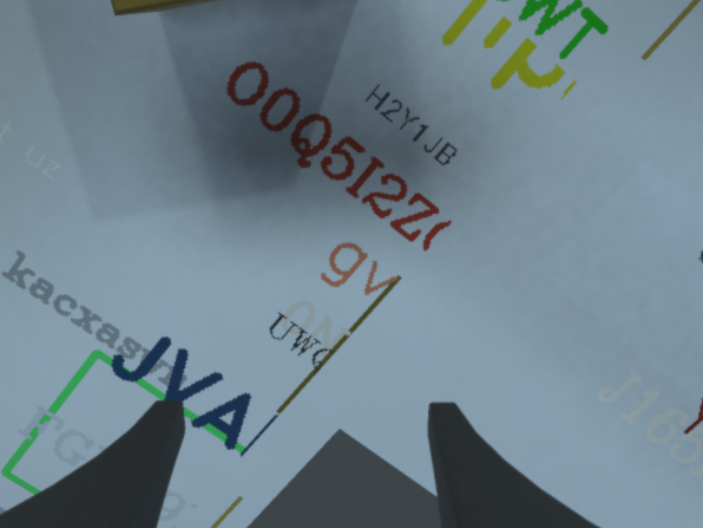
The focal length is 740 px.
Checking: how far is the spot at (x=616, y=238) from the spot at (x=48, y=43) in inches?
roughly 5.6 inches

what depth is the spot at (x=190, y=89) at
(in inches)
roughly 6.8 inches

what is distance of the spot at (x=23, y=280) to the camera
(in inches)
roughly 7.5 inches

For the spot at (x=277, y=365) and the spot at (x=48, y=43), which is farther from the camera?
the spot at (x=277, y=365)

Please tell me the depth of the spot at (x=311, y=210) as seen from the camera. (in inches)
roughly 7.2 inches

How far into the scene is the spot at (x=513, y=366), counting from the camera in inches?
roughly 7.8 inches

